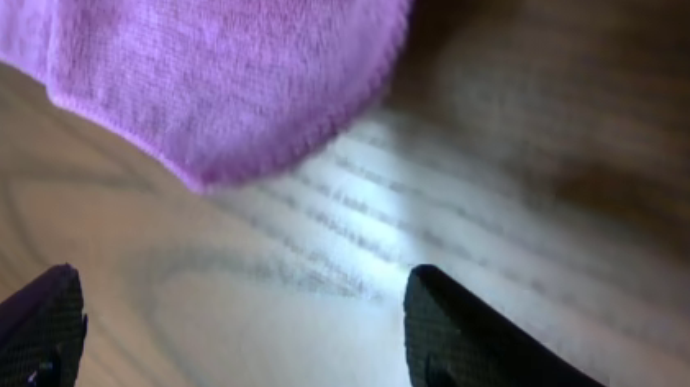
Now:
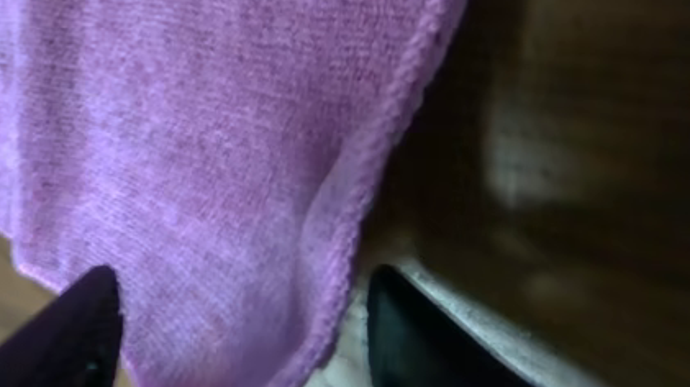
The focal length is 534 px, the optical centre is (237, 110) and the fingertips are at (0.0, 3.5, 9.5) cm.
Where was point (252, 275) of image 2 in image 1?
[296, 69]
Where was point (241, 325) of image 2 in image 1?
[288, 105]
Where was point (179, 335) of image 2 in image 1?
[222, 131]
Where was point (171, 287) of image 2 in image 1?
[211, 97]
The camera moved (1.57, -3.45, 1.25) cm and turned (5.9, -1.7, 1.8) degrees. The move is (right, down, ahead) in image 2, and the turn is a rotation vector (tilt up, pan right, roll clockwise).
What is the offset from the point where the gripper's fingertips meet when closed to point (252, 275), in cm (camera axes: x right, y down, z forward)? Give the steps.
Same point in image 1: (296, 69)
Lens distortion: small
Corrected for the turn = (296, 69) rotated by (-5.9, 1.7, -1.8) degrees = (311, 122)
Disparity in y = 122 - 275 = -153 px
Pixels from centre = 122 - 110 = 12 px
Depth = (focal length × move down - pixels from centre × move ahead) / disparity = (534 × (-3.45) - 12 × 1.25) / (-153) = (-1842.3 - 15) / (-153) = -1857.3 / (-153) = 12.1 cm
Right of the camera = (x - centre x) × depth / focal length = (252 - 237) × 12.1 / 534 = 0.3 cm
Down from the camera = (y - centre y) × depth / focal length = (275 - 110) × 12.1 / 534 = 3.7 cm
From the fingertips = (right, down, depth) - fingertips = (0.3, 3.7, 12.1) - (0.0, 3.5, 9.5) = (0.3, 0.2, 2.6) cm
If I closed now, would that point be between the fingertips? no
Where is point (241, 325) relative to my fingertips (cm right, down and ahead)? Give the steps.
Same point in image 1: (288, 105)
Lens distortion: small
Corrected for the turn = (288, 105) rotated by (-5.9, 1.7, -1.8) degrees = (305, 158)
Disparity in y = 158 - 325 = -167 px
Pixels from centre = 158 - 110 = 48 px
Depth = (focal length × move down - pixels from centre × move ahead) / disparity = (534 × (-3.45) - 48 × 1.25) / (-167) = (-1842.3 - 60) / (-167) = -1902.3 / (-167) = 11.4 cm
Right of the camera = (x - centre x) × depth / focal length = (241 - 237) × 11.4 / 534 = 0.1 cm
Down from the camera = (y - centre y) × depth / focal length = (325 - 110) × 11.4 / 534 = 4.6 cm
From the fingertips = (right, down, depth) - fingertips = (0.1, 4.6, 11.4) - (0.0, 3.5, 9.5) = (0.1, 1.1, 1.9) cm
If I closed now, would that point be between the fingertips? no
